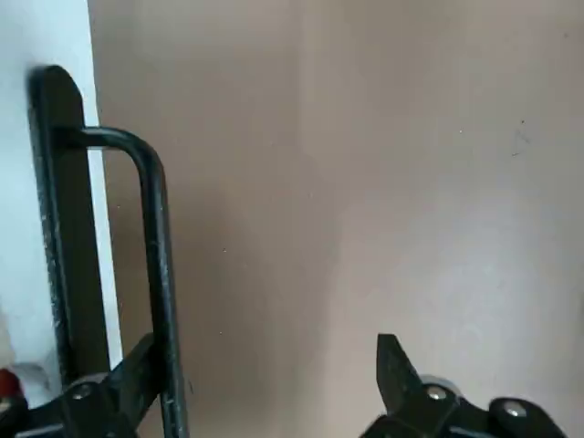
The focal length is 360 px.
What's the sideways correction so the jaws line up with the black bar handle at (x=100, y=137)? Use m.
0.06 m left.
